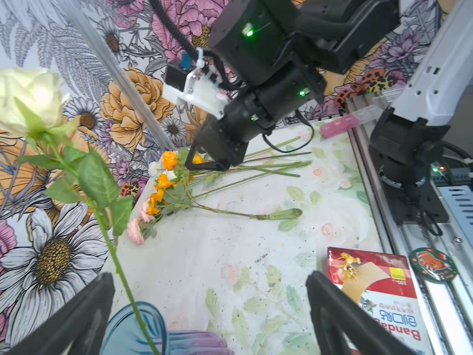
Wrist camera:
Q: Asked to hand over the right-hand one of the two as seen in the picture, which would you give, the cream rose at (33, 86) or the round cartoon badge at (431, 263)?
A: The round cartoon badge
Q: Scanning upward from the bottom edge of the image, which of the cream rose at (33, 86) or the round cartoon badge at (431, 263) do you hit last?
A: The cream rose
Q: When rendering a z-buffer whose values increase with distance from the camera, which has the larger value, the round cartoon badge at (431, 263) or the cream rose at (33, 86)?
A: The round cartoon badge
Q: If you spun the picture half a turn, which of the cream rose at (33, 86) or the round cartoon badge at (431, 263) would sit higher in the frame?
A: The round cartoon badge
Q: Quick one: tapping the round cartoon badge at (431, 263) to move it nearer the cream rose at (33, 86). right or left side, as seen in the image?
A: Right
